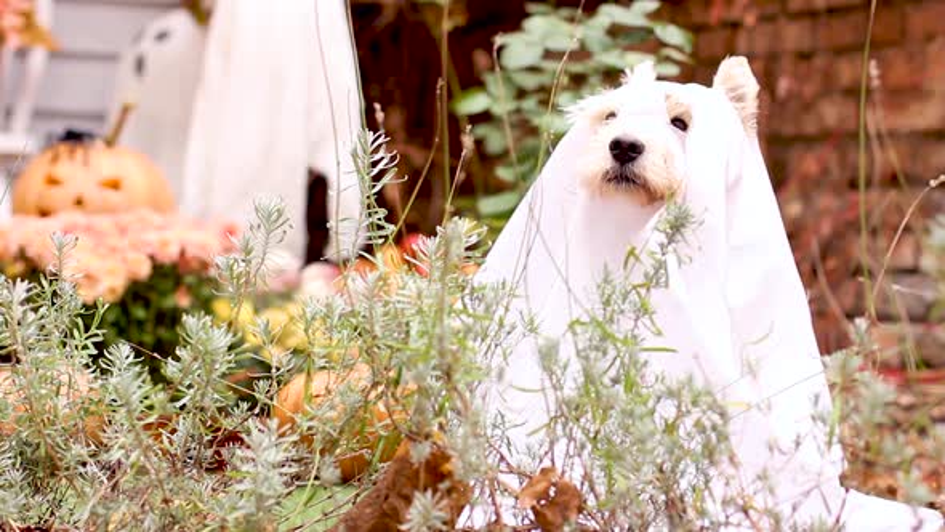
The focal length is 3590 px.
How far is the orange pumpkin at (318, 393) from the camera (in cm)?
392.5
